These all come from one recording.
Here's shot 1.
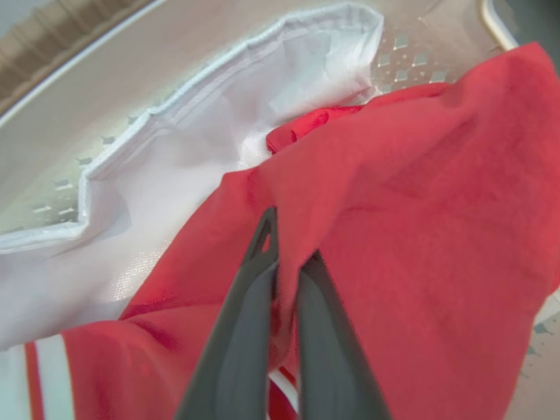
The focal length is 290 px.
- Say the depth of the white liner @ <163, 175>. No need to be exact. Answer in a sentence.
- The distance from the camera to the white liner @ <163, 175> is 0.14 m.
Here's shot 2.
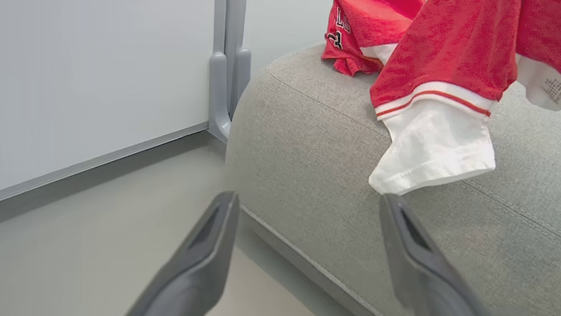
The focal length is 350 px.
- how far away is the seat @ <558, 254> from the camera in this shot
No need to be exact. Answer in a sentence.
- The picture puts the seat @ <558, 254> at a depth of 0.30 m.
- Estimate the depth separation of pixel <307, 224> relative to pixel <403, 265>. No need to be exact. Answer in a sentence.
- From the camera, pixel <307, 224> is more distant than pixel <403, 265> by 0.38 m.
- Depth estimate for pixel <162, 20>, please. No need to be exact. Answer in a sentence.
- The distance from the camera to pixel <162, 20> is 0.62 m.
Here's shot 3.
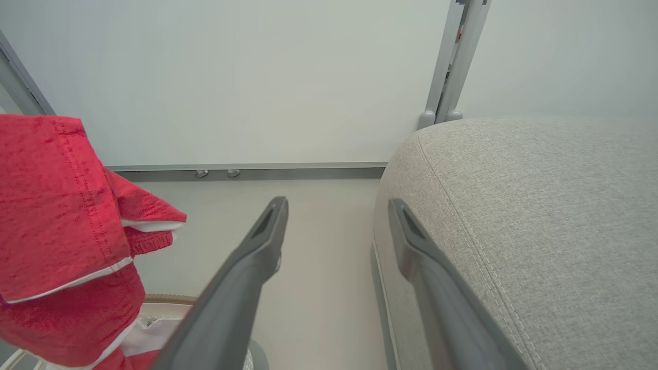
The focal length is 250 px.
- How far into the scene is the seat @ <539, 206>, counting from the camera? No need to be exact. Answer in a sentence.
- The z-distance from the camera to the seat @ <539, 206> is 0.22 m.
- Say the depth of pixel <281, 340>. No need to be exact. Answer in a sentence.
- The picture puts pixel <281, 340> at a depth of 0.45 m.
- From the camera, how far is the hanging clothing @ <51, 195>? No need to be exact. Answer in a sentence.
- From the look of it, the hanging clothing @ <51, 195> is 0.17 m from the camera.
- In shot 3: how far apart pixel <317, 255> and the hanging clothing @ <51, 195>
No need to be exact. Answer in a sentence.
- The distance separating pixel <317, 255> and the hanging clothing @ <51, 195> is roughly 0.48 m.
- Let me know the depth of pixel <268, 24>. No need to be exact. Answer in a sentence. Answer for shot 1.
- Pixel <268, 24> appears at a camera distance of 0.12 m.
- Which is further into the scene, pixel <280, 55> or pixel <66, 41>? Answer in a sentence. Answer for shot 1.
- Of pixel <280, 55> and pixel <66, 41>, the more distant from the viewpoint is pixel <280, 55>.
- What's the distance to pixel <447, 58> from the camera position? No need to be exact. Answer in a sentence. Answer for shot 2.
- In camera coordinates, pixel <447, 58> has a depth of 0.29 m.
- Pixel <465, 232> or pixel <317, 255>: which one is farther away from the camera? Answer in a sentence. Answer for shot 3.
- Comparing pixel <465, 232> with pixel <317, 255>, the object at greater depth is pixel <317, 255>.
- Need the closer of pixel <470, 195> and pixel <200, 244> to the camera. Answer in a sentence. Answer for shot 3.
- Depth-wise, of pixel <470, 195> and pixel <200, 244>, the nearer is pixel <470, 195>.
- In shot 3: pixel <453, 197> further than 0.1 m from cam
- Yes.
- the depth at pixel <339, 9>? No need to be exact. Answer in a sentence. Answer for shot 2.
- The estimated depth of pixel <339, 9> from the camera is 0.45 m.
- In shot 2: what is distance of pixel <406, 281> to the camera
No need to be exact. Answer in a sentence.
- Looking through the camera, pixel <406, 281> is about 0.08 m away.
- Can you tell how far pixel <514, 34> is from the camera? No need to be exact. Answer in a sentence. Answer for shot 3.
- Pixel <514, 34> sits 0.51 m from the camera.
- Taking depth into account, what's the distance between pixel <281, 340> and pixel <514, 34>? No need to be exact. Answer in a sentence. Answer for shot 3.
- The actual distance between pixel <281, 340> and pixel <514, 34> is close to 0.77 m.
